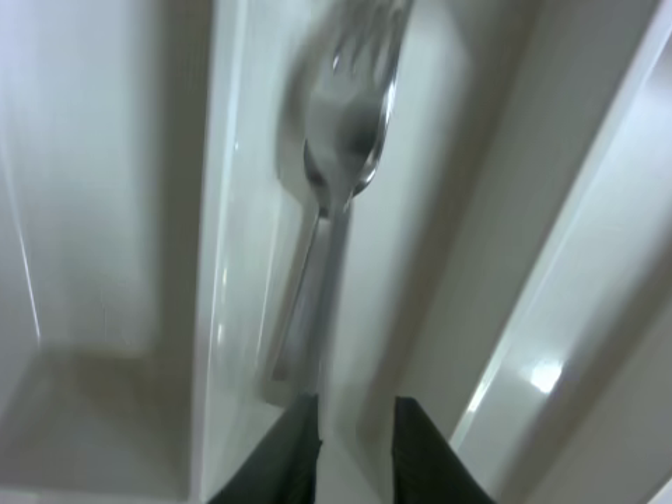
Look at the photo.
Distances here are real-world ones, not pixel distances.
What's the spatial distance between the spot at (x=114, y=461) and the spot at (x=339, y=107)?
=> Around 19.1cm, point to point.
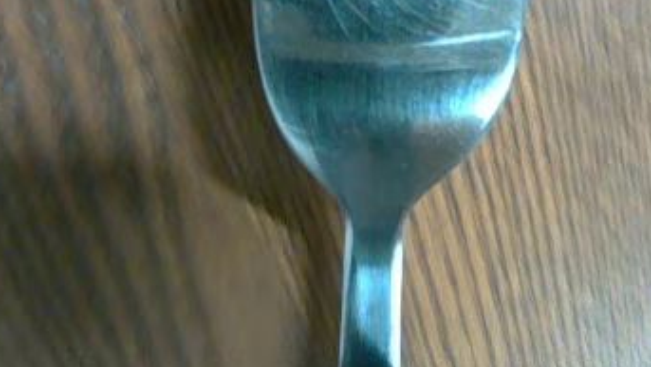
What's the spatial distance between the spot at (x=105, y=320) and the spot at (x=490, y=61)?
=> Around 6.6cm, point to point.
